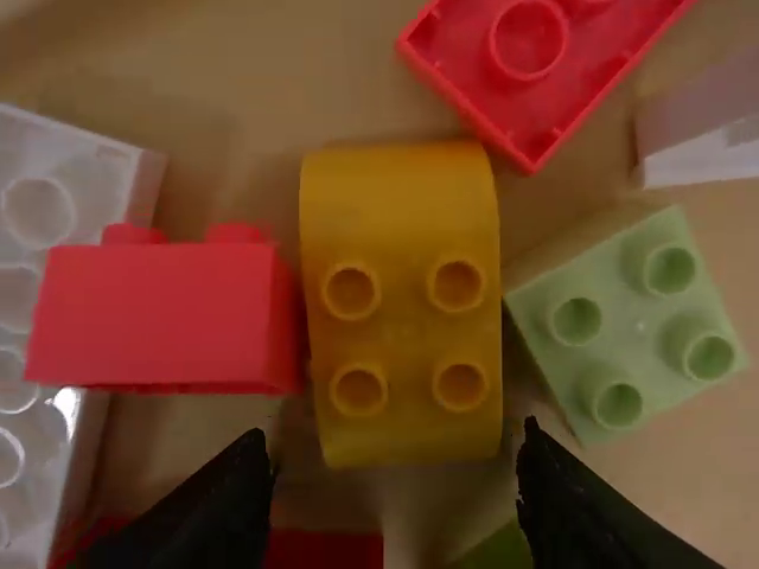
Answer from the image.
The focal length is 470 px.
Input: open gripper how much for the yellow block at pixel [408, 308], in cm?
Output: 3 cm
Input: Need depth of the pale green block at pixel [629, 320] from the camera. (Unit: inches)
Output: 3 in
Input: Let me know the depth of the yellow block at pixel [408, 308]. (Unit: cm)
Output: 7 cm
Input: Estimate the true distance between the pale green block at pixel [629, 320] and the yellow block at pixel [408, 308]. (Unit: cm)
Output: 4 cm
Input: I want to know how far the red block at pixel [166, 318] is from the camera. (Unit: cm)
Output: 7 cm
